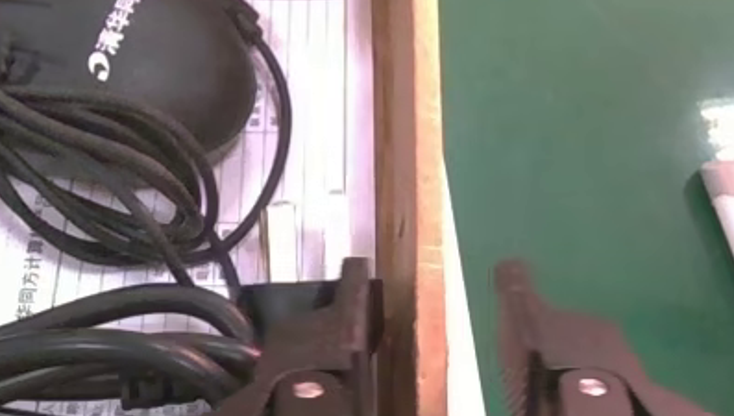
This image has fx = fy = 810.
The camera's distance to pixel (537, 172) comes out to 96.9 cm.
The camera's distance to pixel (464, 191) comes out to 94.9 cm.
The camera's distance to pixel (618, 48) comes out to 106.0 cm.
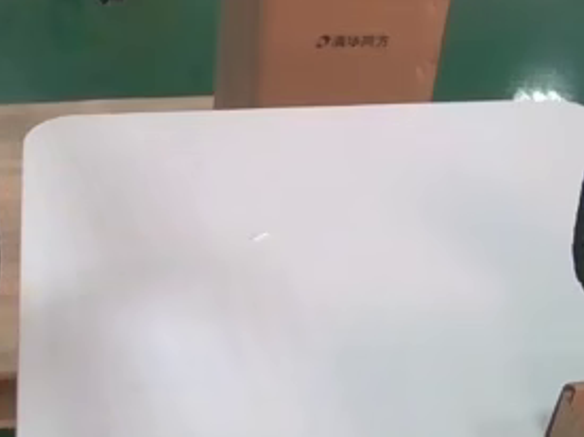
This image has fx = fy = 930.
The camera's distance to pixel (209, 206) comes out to 79.5 cm.
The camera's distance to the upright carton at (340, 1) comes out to 126.3 cm.
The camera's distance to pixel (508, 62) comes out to 255.2 cm.
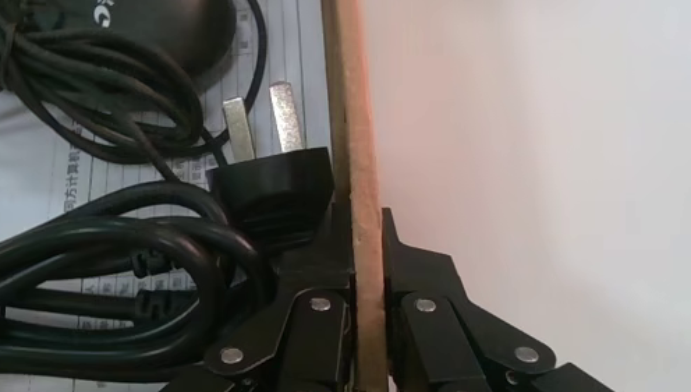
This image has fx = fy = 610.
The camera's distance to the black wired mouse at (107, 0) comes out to 20.7 cm.
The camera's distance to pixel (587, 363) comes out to 19.4 cm.
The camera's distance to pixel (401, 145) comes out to 22.9 cm.
